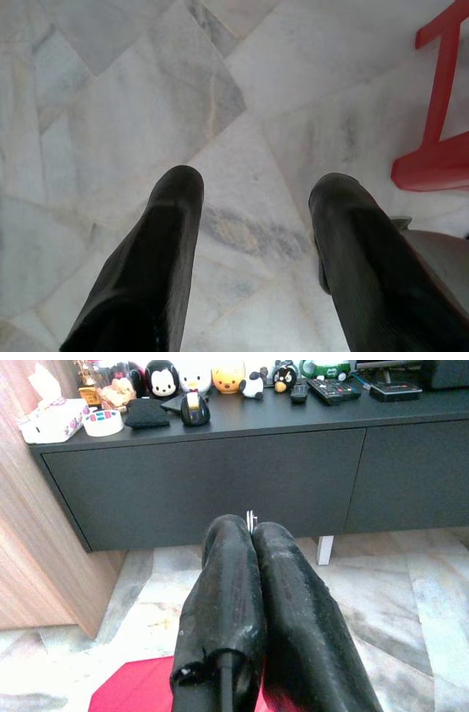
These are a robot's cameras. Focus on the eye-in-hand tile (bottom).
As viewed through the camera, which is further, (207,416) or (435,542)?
(435,542)

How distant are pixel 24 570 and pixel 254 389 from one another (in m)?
0.772

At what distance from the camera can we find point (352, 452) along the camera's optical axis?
726 millimetres

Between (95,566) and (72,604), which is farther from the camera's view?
(95,566)

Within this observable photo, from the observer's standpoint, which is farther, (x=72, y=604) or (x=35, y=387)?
(x=72, y=604)

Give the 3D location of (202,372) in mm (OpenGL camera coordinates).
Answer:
(-91, 472, -885)

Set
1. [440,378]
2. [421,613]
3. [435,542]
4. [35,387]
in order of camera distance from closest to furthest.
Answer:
[35,387] < [440,378] < [421,613] < [435,542]

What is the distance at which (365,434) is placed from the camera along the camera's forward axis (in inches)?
27.51

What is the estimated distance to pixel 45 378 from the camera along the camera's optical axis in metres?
0.696

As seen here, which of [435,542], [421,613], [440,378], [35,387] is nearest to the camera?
[35,387]

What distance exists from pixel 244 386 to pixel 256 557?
89.2 cm

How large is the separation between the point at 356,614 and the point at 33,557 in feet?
2.993

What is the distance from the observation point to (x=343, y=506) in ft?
2.712

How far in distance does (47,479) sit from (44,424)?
14.1 cm

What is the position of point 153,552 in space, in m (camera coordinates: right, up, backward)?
(-0.327, -0.092, -1.222)

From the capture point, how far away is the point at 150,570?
3.741 ft

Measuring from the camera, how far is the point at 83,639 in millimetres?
930

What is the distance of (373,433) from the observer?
2.287 feet

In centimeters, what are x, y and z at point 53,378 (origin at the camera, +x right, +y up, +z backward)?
(-44.0, 37.0, -72.7)

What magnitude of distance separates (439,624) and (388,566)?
243 mm

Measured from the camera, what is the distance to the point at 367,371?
894 millimetres

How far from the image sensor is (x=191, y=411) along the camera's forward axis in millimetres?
708

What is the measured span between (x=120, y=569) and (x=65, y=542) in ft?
1.116
